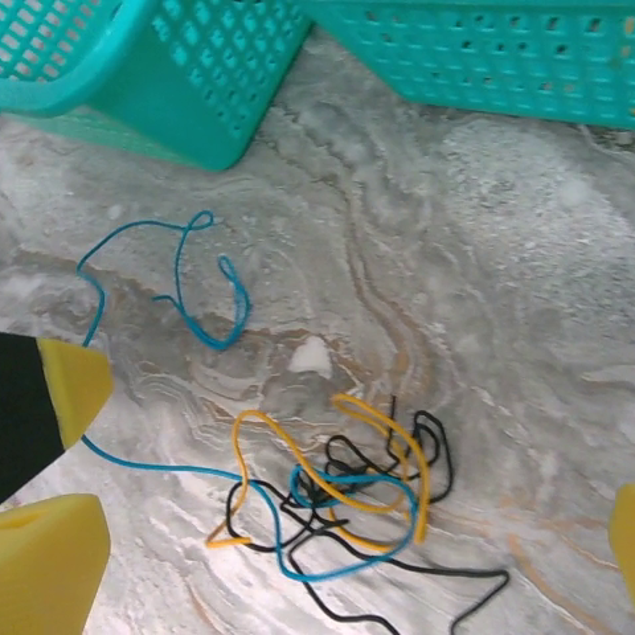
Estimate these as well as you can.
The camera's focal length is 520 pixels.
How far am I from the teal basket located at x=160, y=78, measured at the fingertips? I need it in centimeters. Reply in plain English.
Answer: From the end effector fingertips to the teal basket located at x=160, y=78 it is 19.7 centimetres.
